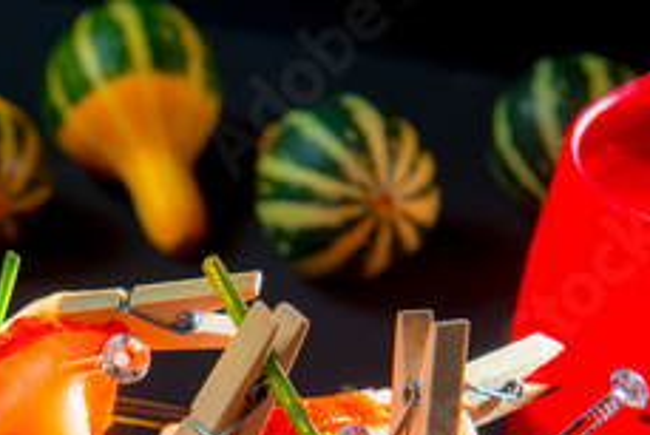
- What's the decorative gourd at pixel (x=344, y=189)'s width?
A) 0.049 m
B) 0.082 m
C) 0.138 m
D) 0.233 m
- A) 0.049 m
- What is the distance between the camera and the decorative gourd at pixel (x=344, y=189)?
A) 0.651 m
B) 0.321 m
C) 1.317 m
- A) 0.651 m
